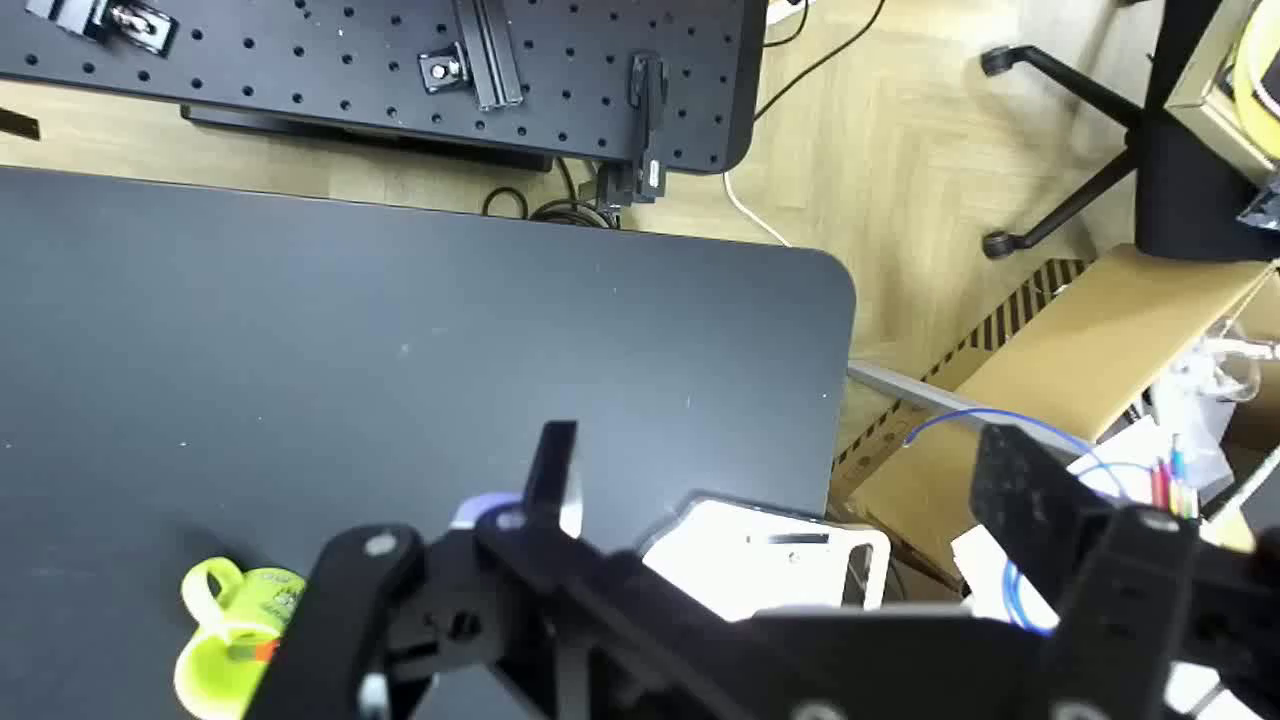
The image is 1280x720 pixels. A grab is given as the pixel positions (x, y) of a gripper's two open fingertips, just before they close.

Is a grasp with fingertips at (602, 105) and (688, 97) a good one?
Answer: Yes

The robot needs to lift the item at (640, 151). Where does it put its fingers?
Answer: [[620, 128], [668, 129]]

